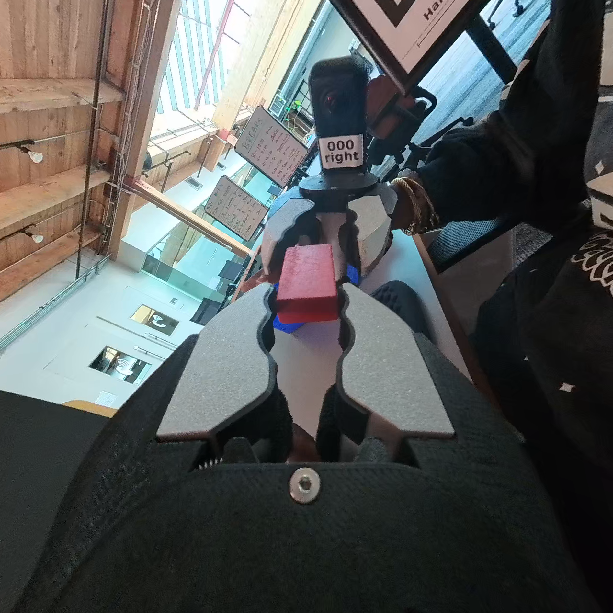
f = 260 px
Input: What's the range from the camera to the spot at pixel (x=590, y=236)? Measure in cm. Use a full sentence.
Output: Along the camera's viewing axis, the spot at pixel (x=590, y=236) is 21.6 cm out.
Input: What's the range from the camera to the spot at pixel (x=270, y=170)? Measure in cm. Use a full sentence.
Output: Along the camera's viewing axis, the spot at pixel (x=270, y=170) is 144.2 cm out.
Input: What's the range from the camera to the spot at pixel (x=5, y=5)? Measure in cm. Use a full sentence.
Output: Along the camera's viewing axis, the spot at pixel (x=5, y=5) is 213.9 cm out.
